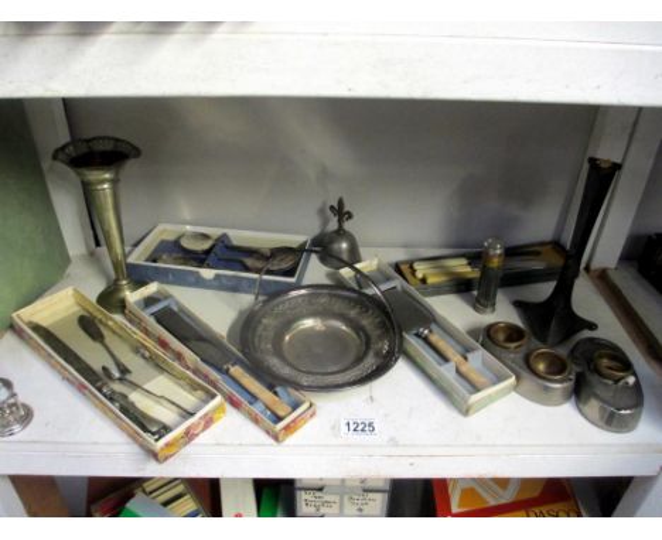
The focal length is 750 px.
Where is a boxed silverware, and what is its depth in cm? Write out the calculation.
Pixel: (119, 372)
Opposite edges: (26, 307), (201, 431)
Size in pixels = sqrt((201 - 26)^2 + (431 - 307)^2) = 214 px
Actual size: about 26.4 cm
Depth = focal length * actual size / size in pixels = 750 * 26.4 / 214 = 92.5 cm
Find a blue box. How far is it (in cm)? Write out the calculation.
Pixel: (214, 260)
Opposite edges: (129, 256), (307, 265)
Size in pixels = sqrt((307 - 129)^2 + (265 - 256)^2) = 178 px
Actual size: about 25.4 cm
Depth = focal length * actual size / size in pixels = 750 * 25.4 / 178 = 107.0 cm
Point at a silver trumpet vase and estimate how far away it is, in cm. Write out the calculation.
Pixel: (103, 202)
Opposite edges: (92, 137), (122, 310)
Size in pixels = sqrt((122 - 92)^2 + (310 - 137)^2) = 176 px
Actual size: about 22.5 cm
Depth = focal length * actual size / size in pixels = 750 * 22.5 / 176 = 95.9 cm
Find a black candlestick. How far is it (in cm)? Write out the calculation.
Pixel: (559, 301)
Opposite edges: (545, 344), (606, 160)
Size in pixels = sqrt((606 - 545)^2 + (344 - 160)^2) = 194 px
Actual size: about 25.5 cm
Depth = focal length * actual size / size in pixels = 750 * 25.5 / 194 = 98.6 cm
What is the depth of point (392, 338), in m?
0.953
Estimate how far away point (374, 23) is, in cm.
67.9
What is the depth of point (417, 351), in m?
0.937
